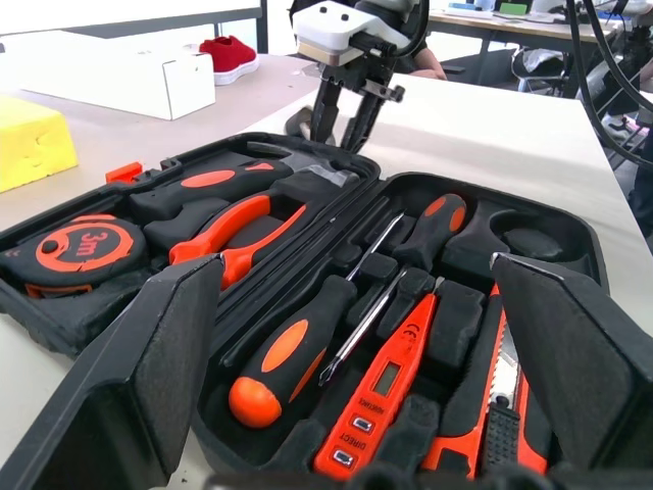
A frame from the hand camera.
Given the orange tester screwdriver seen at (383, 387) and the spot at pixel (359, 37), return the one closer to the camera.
The orange tester screwdriver seen at (383, 387).
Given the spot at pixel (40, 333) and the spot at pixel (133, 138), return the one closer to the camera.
The spot at pixel (40, 333).
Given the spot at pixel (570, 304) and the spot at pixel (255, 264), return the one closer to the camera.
The spot at pixel (570, 304).
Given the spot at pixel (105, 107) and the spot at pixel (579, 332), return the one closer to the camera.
The spot at pixel (579, 332).
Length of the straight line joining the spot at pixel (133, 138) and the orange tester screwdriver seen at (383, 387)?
38.5cm.
